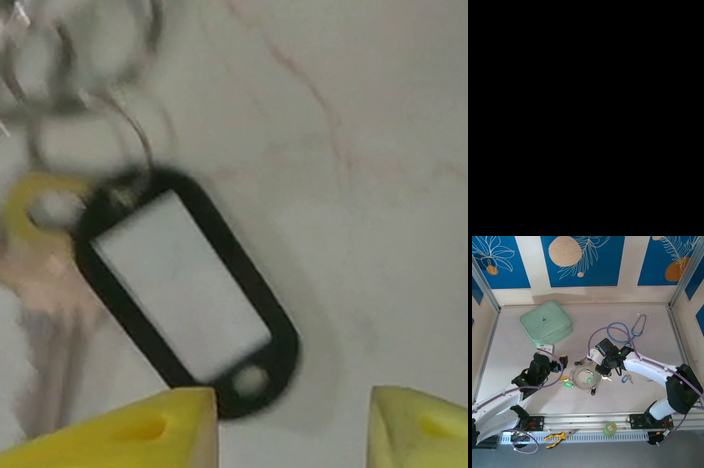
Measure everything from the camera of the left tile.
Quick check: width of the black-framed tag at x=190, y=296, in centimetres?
roughly 2.2 cm
